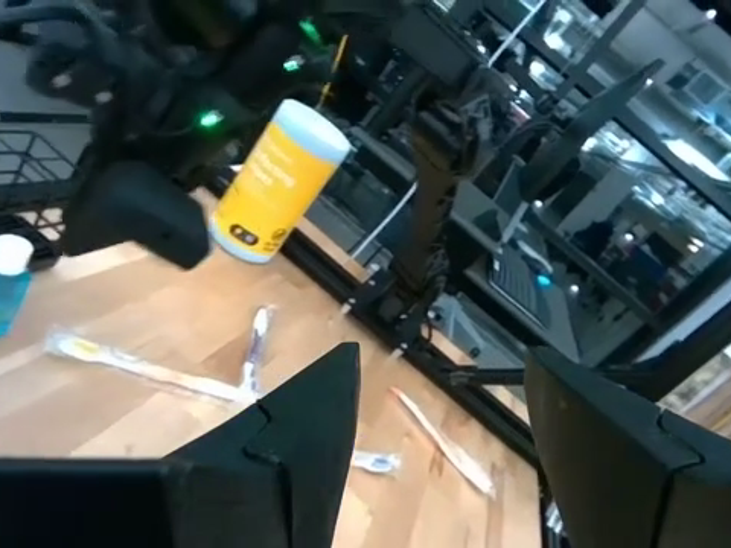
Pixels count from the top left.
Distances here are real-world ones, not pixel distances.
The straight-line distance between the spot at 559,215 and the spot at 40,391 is 366.0 cm.
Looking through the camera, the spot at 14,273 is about 37.0 cm away.
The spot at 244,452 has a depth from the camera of 6.1 cm.
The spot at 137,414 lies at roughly 42.6 cm from the camera.
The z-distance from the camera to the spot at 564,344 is 118.7 cm.
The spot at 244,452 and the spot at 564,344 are 124.5 cm apart.
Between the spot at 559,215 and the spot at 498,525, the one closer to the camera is the spot at 498,525.
